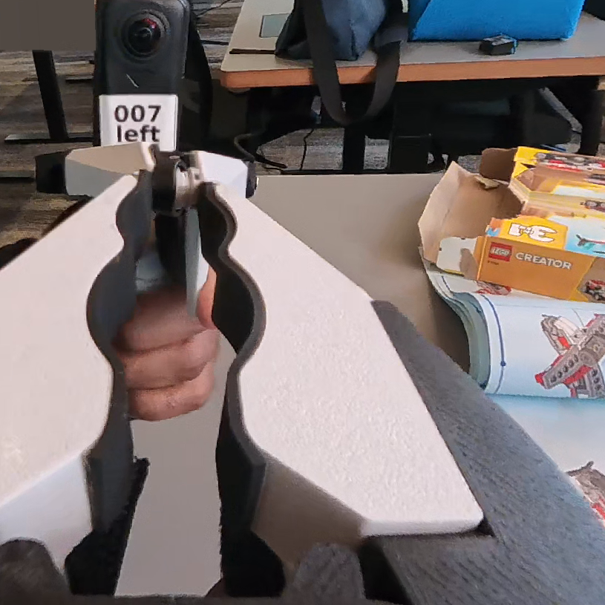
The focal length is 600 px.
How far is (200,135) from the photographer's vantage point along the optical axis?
1532 millimetres

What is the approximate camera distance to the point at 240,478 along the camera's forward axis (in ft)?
0.25

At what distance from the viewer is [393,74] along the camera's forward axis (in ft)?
3.50

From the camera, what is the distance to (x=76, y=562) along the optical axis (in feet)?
0.96

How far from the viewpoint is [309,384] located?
8.4 centimetres

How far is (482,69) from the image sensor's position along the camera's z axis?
3.581 feet

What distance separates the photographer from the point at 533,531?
7.4cm

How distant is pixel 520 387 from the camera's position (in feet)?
1.34

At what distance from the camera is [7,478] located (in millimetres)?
64
